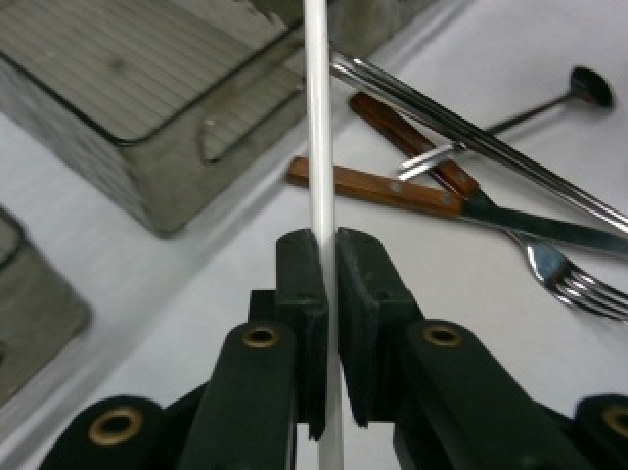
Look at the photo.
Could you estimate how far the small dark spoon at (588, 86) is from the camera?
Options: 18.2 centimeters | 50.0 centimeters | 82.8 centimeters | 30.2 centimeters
30.2 centimeters
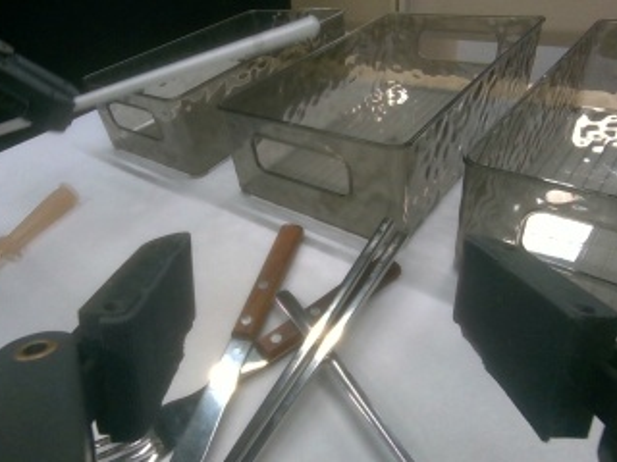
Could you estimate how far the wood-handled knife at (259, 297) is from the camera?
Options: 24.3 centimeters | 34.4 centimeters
24.3 centimeters
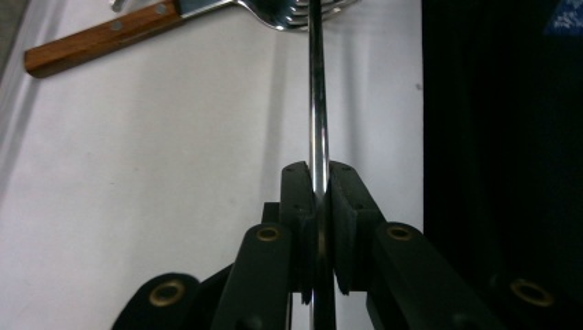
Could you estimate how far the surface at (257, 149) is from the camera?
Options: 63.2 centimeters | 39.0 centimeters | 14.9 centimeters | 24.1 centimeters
14.9 centimeters
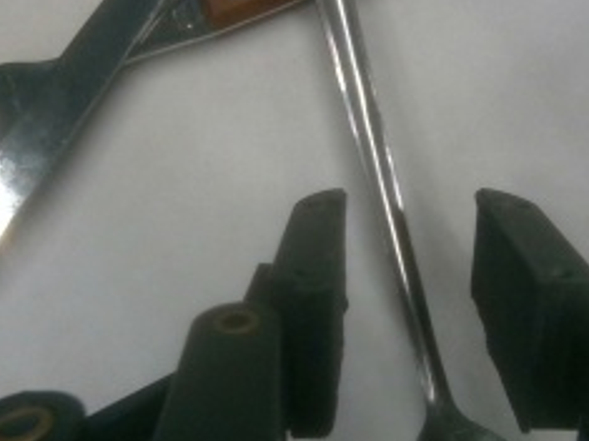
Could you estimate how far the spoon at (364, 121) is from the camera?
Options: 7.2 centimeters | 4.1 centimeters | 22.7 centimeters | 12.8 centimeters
12.8 centimeters
